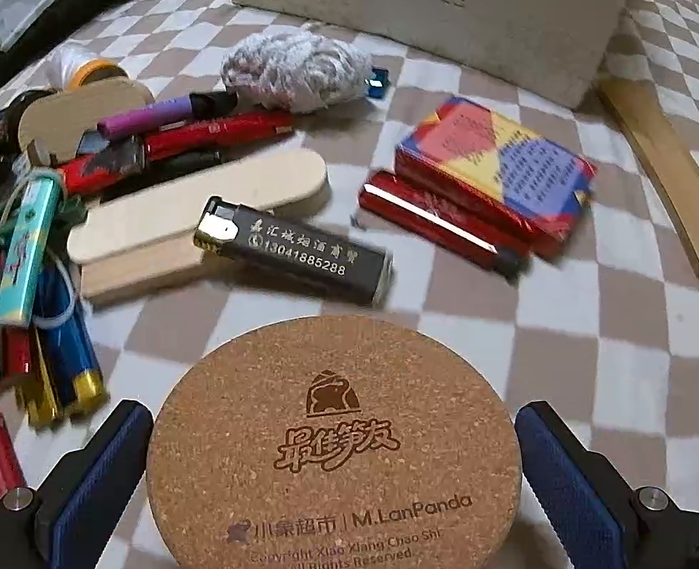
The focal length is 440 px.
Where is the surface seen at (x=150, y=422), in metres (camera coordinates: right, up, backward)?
(-0.053, -0.037, -0.105)

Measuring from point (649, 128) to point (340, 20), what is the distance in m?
0.230

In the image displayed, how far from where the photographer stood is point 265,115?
0.735 feet

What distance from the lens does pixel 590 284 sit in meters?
0.175

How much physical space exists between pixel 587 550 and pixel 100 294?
0.198 meters

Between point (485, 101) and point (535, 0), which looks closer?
point (535, 0)

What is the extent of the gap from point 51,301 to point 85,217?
46mm

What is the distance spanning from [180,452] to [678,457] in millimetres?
181

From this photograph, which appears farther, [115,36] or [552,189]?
[115,36]

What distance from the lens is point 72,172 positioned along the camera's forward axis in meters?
0.191

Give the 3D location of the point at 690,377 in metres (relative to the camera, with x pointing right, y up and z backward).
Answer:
(0.151, -0.041, -0.149)

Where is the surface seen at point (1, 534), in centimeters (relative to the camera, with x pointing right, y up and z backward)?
(-6.2, -4.5, -5.1)

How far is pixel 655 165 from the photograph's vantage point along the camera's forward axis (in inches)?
8.13

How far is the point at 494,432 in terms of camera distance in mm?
100

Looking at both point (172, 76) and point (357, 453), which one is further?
point (172, 76)

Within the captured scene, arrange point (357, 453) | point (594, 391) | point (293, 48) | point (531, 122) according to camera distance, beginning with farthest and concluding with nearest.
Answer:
point (531, 122) > point (293, 48) > point (594, 391) > point (357, 453)

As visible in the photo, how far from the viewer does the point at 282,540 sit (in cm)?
8.2

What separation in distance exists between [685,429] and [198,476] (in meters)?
0.183

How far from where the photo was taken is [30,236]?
0.545 feet

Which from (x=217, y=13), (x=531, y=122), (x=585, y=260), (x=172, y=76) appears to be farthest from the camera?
(x=217, y=13)

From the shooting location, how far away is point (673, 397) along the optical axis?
0.146 m

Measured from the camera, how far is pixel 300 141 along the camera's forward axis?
0.225m
